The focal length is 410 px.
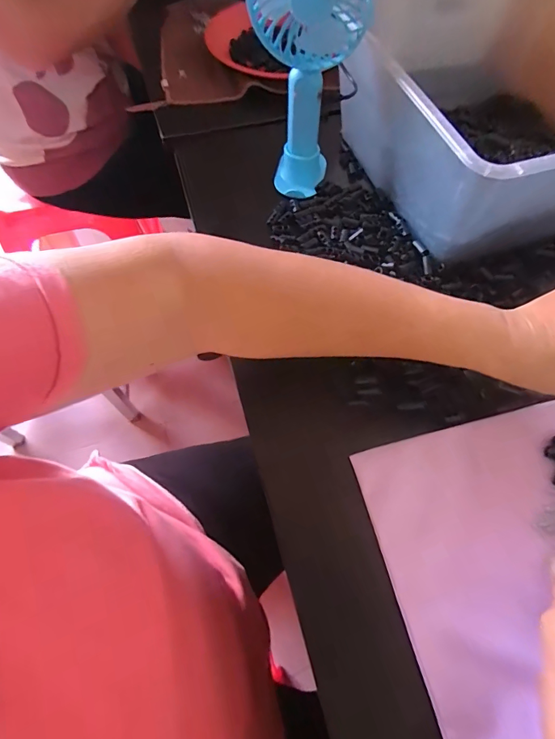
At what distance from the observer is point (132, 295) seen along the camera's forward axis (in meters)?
0.24

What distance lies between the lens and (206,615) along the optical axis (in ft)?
1.08

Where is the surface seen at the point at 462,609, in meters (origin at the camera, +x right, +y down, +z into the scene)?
(0.118, 0.150, 0.268)

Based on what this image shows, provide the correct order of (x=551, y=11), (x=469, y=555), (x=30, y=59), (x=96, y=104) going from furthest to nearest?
1. (x=96, y=104)
2. (x=30, y=59)
3. (x=551, y=11)
4. (x=469, y=555)

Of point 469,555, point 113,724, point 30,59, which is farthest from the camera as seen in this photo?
point 30,59

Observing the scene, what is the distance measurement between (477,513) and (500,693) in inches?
3.82

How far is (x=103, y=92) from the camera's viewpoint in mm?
699

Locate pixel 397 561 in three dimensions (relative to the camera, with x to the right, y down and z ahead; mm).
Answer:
(83, 128, 287)

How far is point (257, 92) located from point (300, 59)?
18.7 centimetres

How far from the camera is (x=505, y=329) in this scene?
0.863 ft

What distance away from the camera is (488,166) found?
0.25 m

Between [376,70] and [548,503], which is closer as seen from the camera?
[548,503]

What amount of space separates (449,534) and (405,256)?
0.781 feet

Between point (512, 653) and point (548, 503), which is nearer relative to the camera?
point (512, 653)

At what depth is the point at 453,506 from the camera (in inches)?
11.75

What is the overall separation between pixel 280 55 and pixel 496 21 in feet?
1.28

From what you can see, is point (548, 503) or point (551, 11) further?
point (551, 11)

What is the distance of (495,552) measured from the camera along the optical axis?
281 millimetres

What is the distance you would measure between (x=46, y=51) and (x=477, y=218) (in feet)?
2.16

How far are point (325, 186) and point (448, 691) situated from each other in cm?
43.9

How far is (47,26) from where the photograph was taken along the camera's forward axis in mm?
541

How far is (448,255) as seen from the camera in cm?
35.7

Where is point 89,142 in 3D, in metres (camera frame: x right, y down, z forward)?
(-0.331, -0.406, 0.710)
